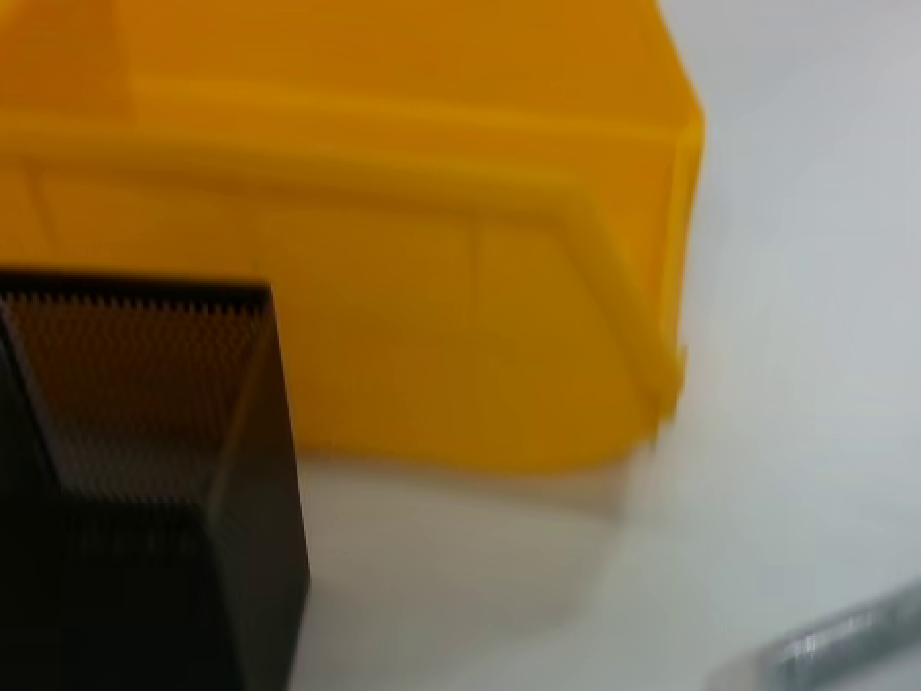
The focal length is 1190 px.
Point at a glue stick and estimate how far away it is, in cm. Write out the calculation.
Pixel: (892, 629)
Edge pixels: (875, 600), (901, 653)
Span in the image = sqrt((901 - 875)**2 + (653 - 600)**2) = 59 px
True span ~ 1.6 cm
Depth = focal length * true span / span in the image = 1190 * 1.6 / 59 = 32.3 cm
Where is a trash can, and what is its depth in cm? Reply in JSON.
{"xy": [342, 236], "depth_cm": 32.8}
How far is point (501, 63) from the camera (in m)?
0.417
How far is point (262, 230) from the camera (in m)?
0.333
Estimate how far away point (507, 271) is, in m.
0.325
